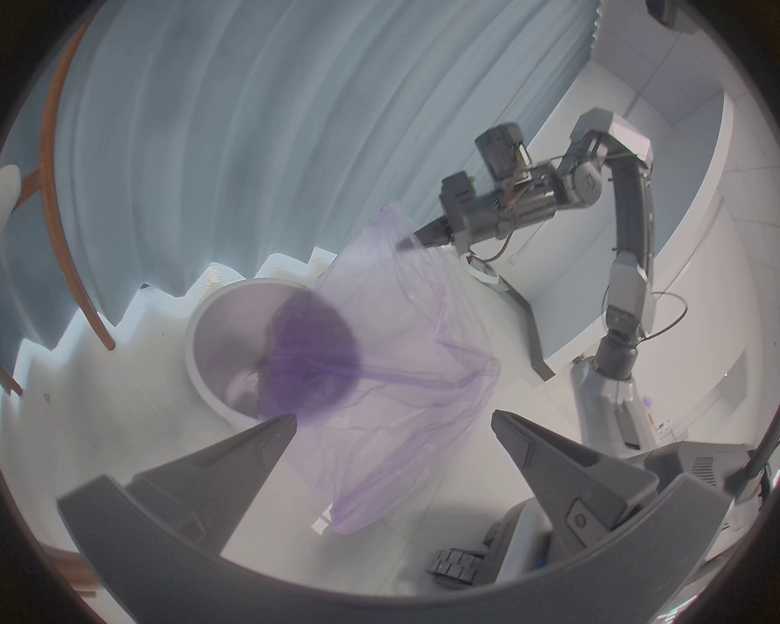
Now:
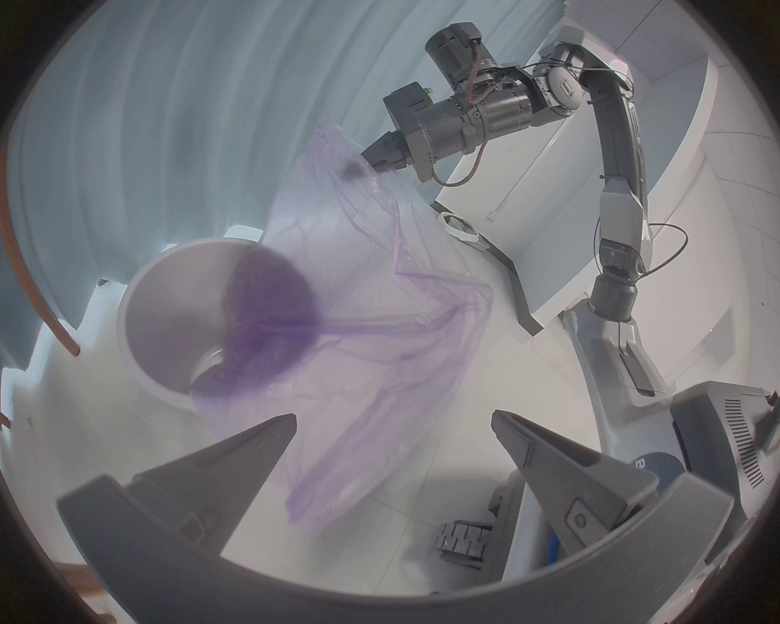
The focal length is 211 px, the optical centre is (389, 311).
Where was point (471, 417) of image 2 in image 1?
[477, 456]
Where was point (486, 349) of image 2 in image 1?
[496, 392]
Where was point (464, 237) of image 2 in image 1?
[485, 279]
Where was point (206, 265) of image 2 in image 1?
[262, 299]
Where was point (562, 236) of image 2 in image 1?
[580, 283]
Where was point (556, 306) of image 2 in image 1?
[569, 353]
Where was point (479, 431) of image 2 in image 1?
[485, 470]
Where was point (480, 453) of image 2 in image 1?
[481, 490]
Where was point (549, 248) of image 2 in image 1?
[566, 293]
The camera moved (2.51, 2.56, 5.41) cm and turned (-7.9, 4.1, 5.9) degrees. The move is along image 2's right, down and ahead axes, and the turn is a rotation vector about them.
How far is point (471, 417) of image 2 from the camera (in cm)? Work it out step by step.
Same point in image 1: (477, 456)
Lens distortion: too large to triangulate
Depth ≈ 54.5 cm
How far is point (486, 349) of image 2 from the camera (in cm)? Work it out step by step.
Same point in image 1: (496, 392)
Lens distortion: too large to triangulate
Depth ≈ 81.4 cm
